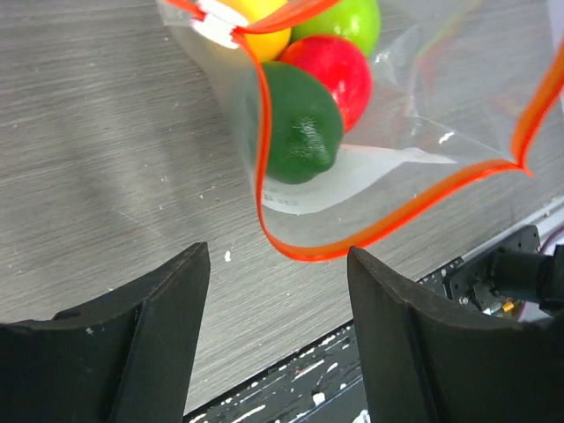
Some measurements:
<question>Is rightward gripper motion going to take it away from the green fruit at <308, 127>?</question>
<answer>No.</answer>
<question>which direction does the bag at <467, 72> need to be dragged to reach the red apple, right or left?</question>
<answer>Left.</answer>
<question>Considering only the image's vertical axis, to reach the green fruit at <308, 127>, which way does the yellow fruit at <267, 46> need to move?</question>
<answer>Down.</answer>
<question>Does sliding the green fruit at <308, 127> across to the bag at <467, 72> bring it closer to the camera or take it farther from the camera?</question>
<answer>Farther.</answer>
<question>which direction does the yellow fruit at <267, 46> need to be dragged to reach the bag at <467, 72>, right or left?</question>
<answer>Right.</answer>
<question>If someone dragged the yellow fruit at <267, 46> to the bag at <467, 72>, would that drag bring the object closer to the camera or farther from it?</question>
<answer>Farther.</answer>
